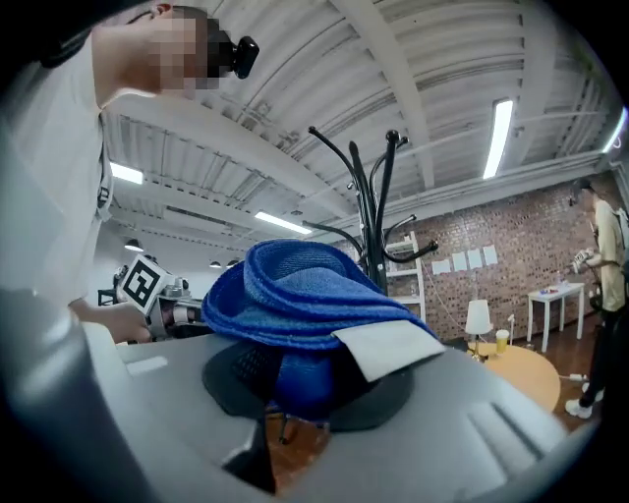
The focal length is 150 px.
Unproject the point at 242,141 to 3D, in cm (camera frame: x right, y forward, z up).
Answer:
(-70.7, 120.1, 105.3)

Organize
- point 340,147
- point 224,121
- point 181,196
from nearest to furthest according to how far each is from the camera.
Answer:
point 224,121, point 340,147, point 181,196

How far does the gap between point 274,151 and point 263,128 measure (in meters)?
0.29

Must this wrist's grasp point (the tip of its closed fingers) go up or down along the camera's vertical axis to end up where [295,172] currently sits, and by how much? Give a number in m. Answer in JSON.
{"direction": "up", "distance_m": 1.004}

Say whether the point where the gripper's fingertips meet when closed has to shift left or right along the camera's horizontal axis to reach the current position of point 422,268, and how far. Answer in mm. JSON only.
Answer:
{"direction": "right", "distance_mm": 1797}

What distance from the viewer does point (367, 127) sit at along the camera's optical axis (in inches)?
51.38

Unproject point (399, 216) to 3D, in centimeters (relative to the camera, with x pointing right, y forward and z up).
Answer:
(159.3, 250.1, 58.6)

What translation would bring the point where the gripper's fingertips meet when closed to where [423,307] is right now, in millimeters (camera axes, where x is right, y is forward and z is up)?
(1429, 1492, -714)

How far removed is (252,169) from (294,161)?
2.091ft

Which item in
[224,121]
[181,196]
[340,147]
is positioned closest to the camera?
[224,121]

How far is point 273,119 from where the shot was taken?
1207 mm

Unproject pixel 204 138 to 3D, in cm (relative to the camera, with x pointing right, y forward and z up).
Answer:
(-98.7, 97.7, 100.1)

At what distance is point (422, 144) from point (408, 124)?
261 mm

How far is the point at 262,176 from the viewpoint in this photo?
203.6cm

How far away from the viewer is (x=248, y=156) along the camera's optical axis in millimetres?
1299

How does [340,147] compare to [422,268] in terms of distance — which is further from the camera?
[422,268]

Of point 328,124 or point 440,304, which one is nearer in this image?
point 328,124

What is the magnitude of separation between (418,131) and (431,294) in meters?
2.25

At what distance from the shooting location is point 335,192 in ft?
8.05

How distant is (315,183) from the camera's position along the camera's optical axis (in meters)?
2.04

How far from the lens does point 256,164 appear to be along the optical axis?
4.662ft

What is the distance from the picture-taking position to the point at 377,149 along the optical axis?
63.02 inches

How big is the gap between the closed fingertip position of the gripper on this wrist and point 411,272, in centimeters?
213.9

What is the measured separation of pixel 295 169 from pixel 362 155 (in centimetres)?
90.0

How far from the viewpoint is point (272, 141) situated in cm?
148.4

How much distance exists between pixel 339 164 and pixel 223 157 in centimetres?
157.0

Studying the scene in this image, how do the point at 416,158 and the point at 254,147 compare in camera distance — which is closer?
the point at 254,147
